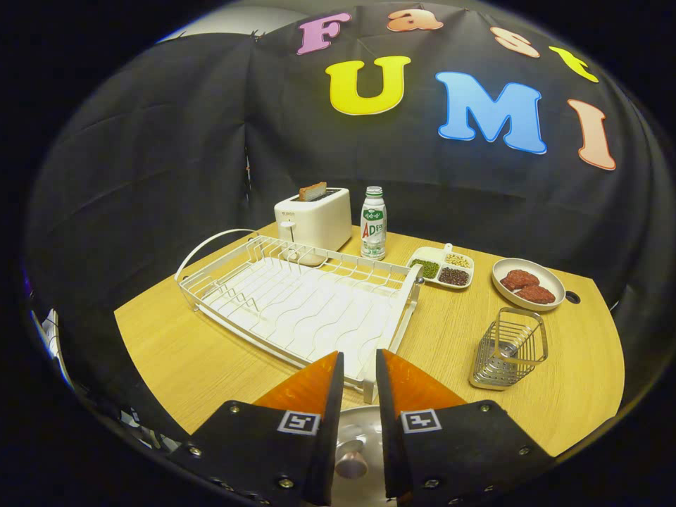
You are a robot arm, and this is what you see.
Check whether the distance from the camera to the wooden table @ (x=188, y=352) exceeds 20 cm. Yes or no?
Yes
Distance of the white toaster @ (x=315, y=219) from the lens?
50.0 cm
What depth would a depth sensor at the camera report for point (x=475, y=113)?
47.6 cm
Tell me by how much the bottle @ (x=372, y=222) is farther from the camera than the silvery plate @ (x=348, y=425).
34.9 cm
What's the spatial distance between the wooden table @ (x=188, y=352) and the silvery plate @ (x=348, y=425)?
31.3 cm
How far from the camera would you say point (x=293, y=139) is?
80.5 cm
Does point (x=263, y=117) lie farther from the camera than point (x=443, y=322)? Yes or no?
Yes
